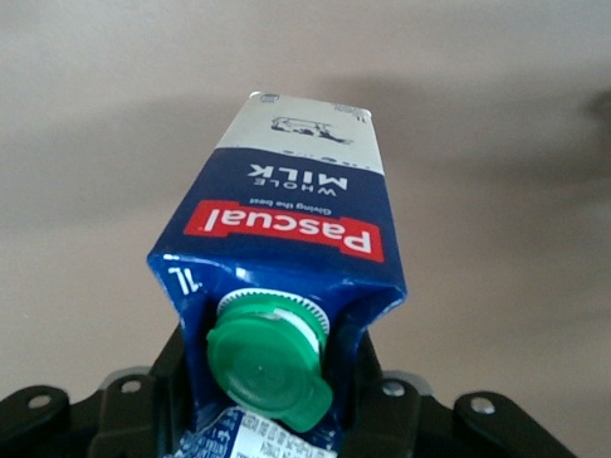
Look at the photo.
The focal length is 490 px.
* **the green cap seen at [267, 340] width, estimated (centimetres):** 2.9
* **measured depth of the green cap seen at [267, 340] (centimetres):** 11.7
